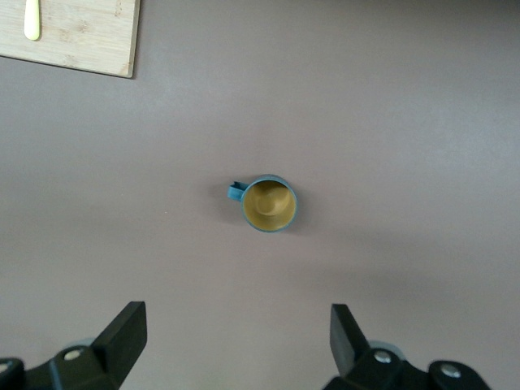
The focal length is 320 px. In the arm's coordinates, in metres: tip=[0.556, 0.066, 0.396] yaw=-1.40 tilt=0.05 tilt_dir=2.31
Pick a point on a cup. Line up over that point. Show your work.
Cup: at (268, 199)
Where the gripper would land: (262, 198)
Error right in the image ≈ 0.011 m
Error up in the image ≈ -0.002 m
Image right, in the arm's axes = (cos(yaw), sin(yaw)) = (cos(-1.40), sin(-1.40)) = (0.170, -0.985)
Image up, in the arm's axes = (-sin(yaw), cos(yaw)) = (0.985, 0.170)
Move = error right × image right + error up × image up = 0.011 × (0.170, -0.985) + (-0.002) × (0.985, 0.170) = (0.000, -0.011) m
Goal = tip + move = (0.556, 0.066) + (0.000, -0.011) = (0.556, 0.055) m
Distance to move = √(0.000² + (-0.011)²) = 0.011 m
Lined up before moving (within 0.02 m)? 0.011 < 0.02, so yes
